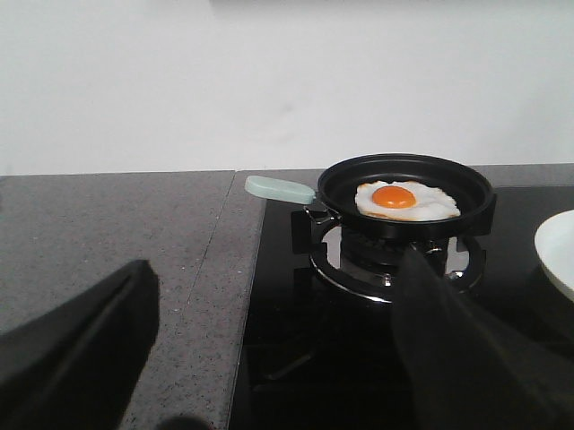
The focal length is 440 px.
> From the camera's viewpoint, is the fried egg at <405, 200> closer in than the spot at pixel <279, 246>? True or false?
True.
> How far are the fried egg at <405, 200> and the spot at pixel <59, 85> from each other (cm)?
55.8 centimetres.
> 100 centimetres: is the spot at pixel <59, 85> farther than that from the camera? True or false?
False.
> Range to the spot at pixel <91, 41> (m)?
0.652 metres.
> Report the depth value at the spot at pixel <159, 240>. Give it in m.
0.536 metres.
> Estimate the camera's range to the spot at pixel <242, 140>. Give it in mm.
719 millimetres.
